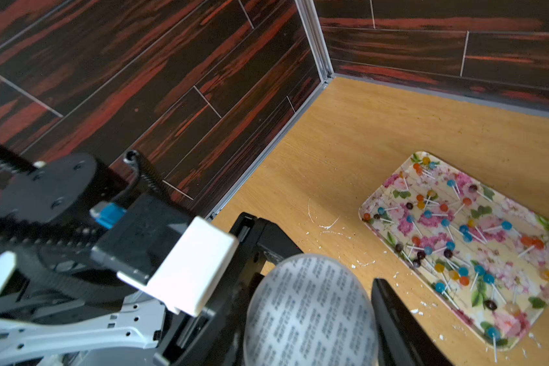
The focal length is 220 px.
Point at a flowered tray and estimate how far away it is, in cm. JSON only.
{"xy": [509, 311], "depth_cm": 32.8}
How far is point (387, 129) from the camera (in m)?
0.60
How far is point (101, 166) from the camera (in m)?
0.14
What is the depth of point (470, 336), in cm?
33.3
